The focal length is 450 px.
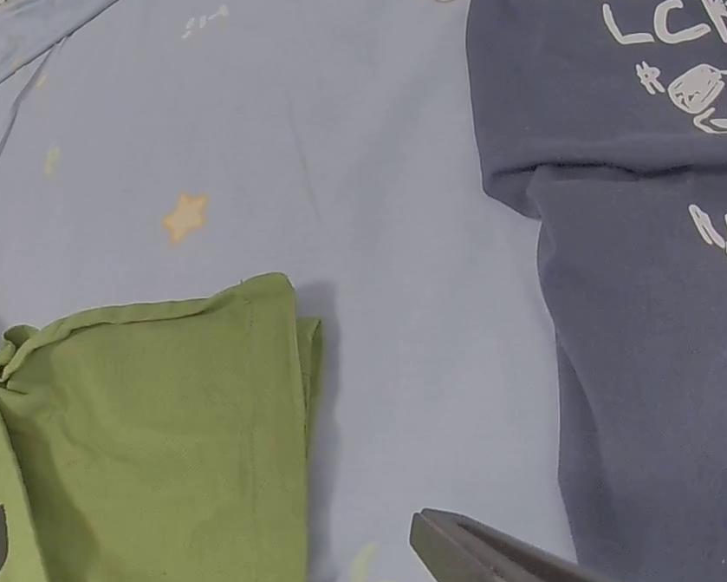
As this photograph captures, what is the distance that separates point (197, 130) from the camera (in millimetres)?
294

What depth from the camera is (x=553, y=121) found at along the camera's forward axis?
20.3cm

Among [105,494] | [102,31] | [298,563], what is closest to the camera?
[298,563]

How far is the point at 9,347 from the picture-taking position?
219 millimetres

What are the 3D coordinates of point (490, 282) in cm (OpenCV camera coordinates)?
(5.2, -0.4, 19.0)

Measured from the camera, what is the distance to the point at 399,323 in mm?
193

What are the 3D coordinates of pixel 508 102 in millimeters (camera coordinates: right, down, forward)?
(74, -89, 217)

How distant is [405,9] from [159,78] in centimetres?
21.8

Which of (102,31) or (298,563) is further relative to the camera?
(102,31)

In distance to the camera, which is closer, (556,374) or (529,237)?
(556,374)

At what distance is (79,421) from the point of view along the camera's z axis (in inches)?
7.94

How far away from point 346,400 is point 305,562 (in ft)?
0.212

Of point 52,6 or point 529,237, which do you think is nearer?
point 529,237

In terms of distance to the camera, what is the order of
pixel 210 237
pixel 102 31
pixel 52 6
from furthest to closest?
pixel 52 6, pixel 102 31, pixel 210 237

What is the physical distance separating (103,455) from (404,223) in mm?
186

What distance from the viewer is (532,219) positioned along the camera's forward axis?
198 mm

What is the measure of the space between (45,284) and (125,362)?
15.1cm

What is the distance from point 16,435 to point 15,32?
756mm

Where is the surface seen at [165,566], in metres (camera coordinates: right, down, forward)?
(-0.077, 0.120, 0.161)

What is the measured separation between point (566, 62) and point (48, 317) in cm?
34.7

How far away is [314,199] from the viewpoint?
23.6 cm

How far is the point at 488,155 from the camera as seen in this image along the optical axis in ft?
0.681

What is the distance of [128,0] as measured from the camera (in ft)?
1.598
